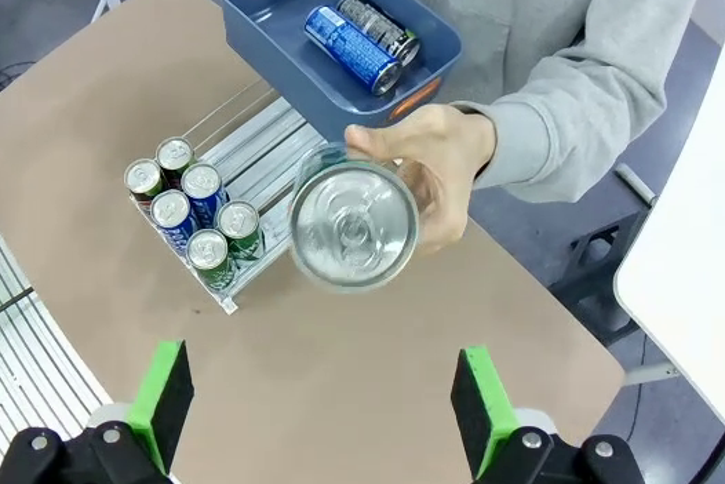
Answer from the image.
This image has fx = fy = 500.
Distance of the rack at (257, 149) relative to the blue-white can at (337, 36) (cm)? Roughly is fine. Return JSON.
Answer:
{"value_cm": 28}
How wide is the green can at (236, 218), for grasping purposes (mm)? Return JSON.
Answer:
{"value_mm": 44}
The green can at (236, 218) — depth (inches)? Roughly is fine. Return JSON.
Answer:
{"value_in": 24}
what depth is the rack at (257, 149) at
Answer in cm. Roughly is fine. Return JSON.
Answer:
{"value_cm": 80}
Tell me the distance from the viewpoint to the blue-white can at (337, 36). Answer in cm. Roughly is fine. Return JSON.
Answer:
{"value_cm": 58}
